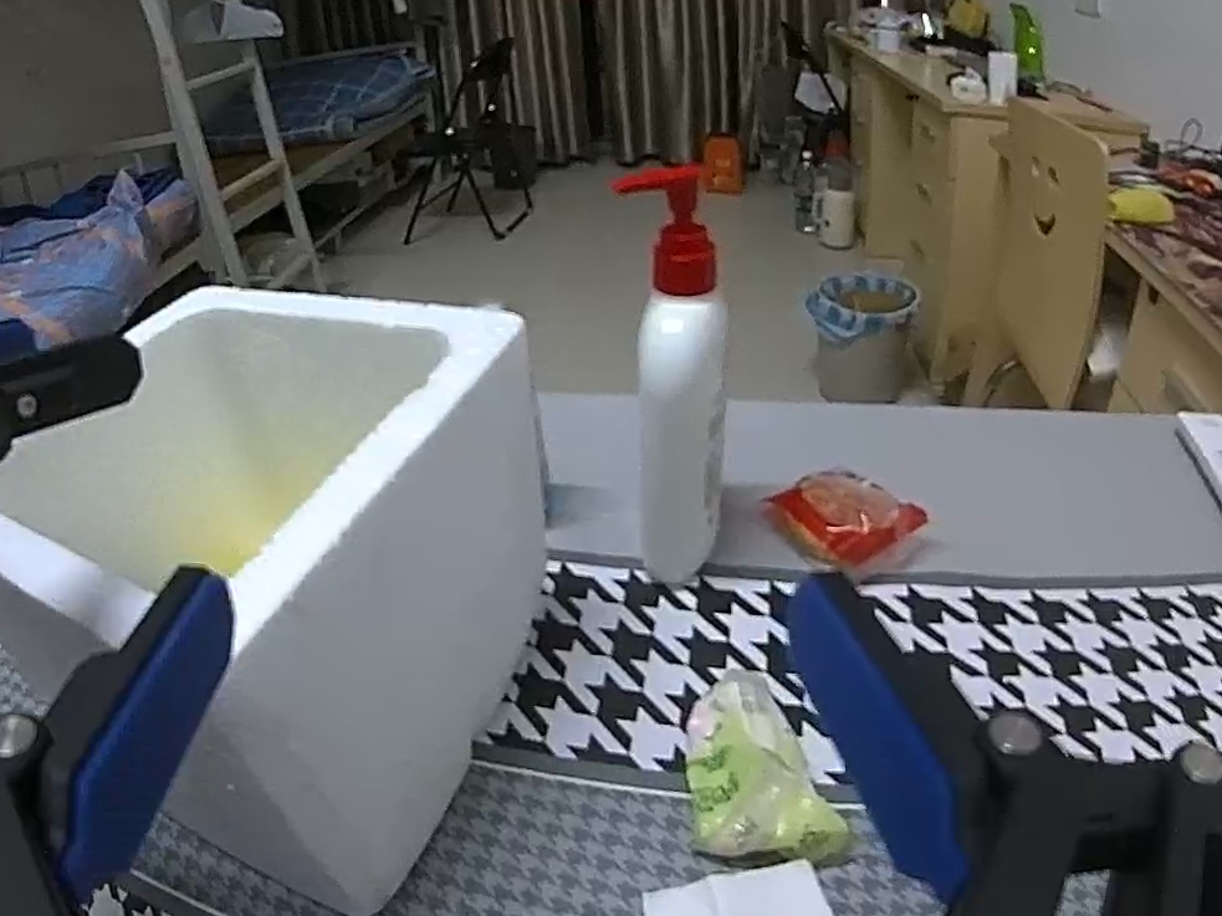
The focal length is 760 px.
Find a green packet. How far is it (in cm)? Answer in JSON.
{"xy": [757, 778], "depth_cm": 23.2}
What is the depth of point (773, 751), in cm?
23.9
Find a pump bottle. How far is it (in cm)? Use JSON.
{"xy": [683, 418], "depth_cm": 31.8}
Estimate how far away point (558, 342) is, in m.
2.189
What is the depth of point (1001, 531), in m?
0.353
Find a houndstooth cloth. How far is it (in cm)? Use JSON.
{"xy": [1068, 641], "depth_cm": 27.9}
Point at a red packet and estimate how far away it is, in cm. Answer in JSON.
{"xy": [844, 511], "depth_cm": 35.9}
